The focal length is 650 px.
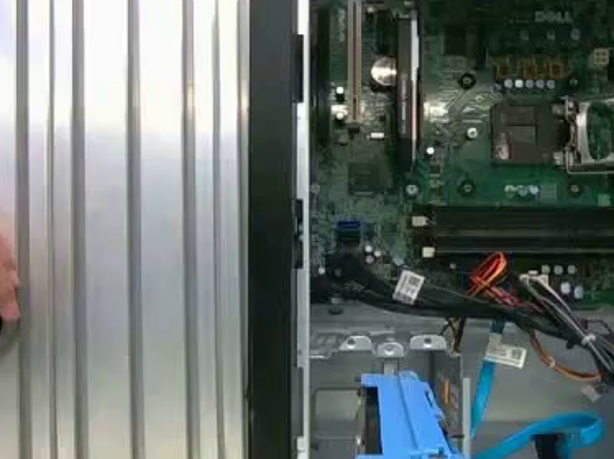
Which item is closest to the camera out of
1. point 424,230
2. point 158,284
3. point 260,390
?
point 260,390

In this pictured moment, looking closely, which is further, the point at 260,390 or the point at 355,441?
the point at 355,441

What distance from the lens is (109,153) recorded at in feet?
1.592

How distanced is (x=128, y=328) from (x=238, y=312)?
0.079 metres

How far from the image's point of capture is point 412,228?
0.435m

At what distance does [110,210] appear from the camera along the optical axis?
0.482 metres

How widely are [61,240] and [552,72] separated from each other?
365 millimetres

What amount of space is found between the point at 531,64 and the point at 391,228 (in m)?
0.151

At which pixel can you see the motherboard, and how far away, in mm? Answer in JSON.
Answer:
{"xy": [503, 117], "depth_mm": 447}

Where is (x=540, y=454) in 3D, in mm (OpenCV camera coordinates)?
(102, 98, 270)

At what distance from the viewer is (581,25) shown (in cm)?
44.9

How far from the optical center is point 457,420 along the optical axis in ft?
1.015

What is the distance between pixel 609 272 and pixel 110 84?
37.8cm

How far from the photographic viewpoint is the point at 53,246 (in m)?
0.482

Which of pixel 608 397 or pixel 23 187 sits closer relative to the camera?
pixel 608 397

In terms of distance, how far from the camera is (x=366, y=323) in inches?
17.91

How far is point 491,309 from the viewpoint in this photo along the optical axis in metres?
0.370

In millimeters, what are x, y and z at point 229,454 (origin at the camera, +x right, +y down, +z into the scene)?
(-55, 162, 463)
